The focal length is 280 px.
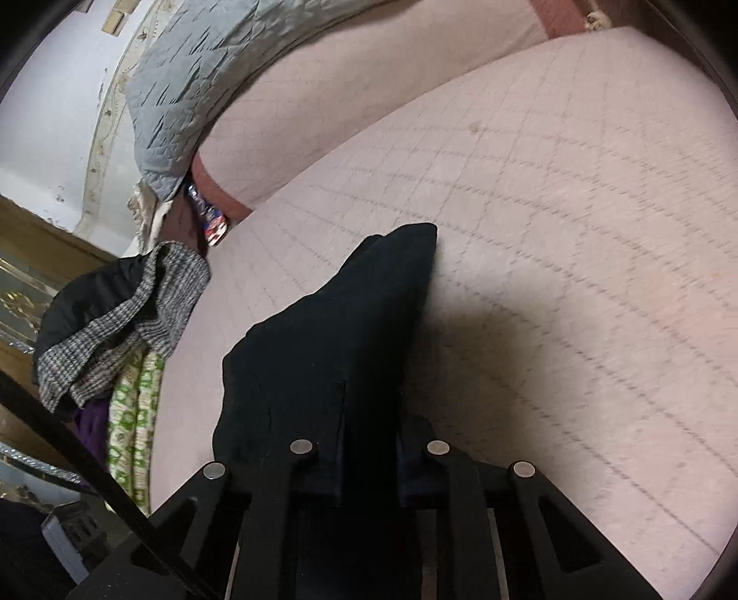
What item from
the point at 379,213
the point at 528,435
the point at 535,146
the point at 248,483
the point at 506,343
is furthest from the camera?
the point at 379,213

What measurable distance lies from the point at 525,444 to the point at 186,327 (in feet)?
1.924

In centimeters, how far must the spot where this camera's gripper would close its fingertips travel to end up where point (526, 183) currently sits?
15.1

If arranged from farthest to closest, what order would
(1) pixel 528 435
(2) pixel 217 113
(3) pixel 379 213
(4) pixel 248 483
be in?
(2) pixel 217 113
(3) pixel 379 213
(1) pixel 528 435
(4) pixel 248 483

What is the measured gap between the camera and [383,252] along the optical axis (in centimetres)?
17.0

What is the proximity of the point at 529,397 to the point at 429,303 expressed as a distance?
7.4cm

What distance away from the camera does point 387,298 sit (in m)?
0.145

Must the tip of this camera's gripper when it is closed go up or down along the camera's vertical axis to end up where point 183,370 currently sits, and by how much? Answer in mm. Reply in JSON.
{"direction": "down", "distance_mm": 56}

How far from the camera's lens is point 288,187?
405 mm

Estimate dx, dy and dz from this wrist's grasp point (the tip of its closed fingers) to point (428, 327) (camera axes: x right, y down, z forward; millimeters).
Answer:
(33, -31, 18)

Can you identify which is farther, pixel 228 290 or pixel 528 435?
pixel 228 290

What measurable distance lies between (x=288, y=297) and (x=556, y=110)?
28.4 cm

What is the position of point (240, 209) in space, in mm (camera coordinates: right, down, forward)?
(-258, -222, 519)

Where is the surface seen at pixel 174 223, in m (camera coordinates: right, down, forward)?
(-0.427, -0.209, 0.507)

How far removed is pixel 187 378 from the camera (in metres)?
0.383

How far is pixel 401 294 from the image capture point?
147 mm

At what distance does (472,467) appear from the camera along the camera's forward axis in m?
0.067

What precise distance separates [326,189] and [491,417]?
288 millimetres

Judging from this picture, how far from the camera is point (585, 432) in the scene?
0.257ft

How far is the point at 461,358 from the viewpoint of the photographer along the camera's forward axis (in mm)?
128

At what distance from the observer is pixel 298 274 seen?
0.259 meters

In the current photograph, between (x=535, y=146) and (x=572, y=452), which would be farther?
(x=535, y=146)

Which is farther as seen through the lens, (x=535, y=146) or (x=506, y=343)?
(x=535, y=146)

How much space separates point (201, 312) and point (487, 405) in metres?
0.483

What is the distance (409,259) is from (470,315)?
0.048m

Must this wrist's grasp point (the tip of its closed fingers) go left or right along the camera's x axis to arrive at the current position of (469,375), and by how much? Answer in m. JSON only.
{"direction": "right", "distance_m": 0.047}

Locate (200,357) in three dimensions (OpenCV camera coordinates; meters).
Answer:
(-0.242, 0.060, 0.367)
